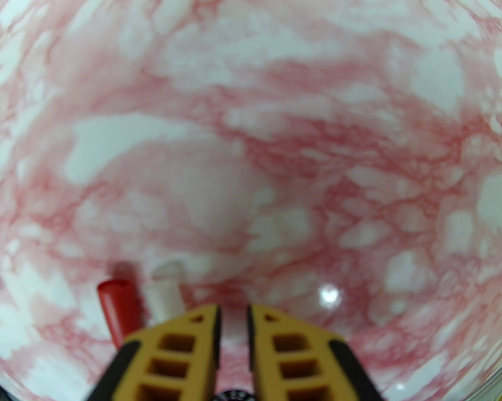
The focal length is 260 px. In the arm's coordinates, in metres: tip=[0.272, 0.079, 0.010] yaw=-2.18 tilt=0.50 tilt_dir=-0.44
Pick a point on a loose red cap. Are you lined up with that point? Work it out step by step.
Loose red cap: at (117, 309)
Spot straight below the gripper: (244, 304)
Offset right in the image ≈ -0.053 m
Offset up in the image ≈ -0.003 m
Image right, in the arm's axes = (cos(yaw), sin(yaw)) = (cos(-2.18), sin(-2.18)) = (-0.572, -0.820)
Image up, in the arm's axes = (-sin(yaw), cos(yaw)) = (0.820, -0.572)
Move = offset right × image right + offset up × image up = -0.053 × (-0.572, -0.820) + (-0.003) × (0.820, -0.572) = (0.028, 0.045) m
Goal = tip + move = (0.272, 0.079) + (0.028, 0.045) = (0.300, 0.124) m
Distance to move = √(0.028² + 0.045²) = 0.053 m
Lined up (within 0.02 m)? 0.053 ≥ 0.02, so no
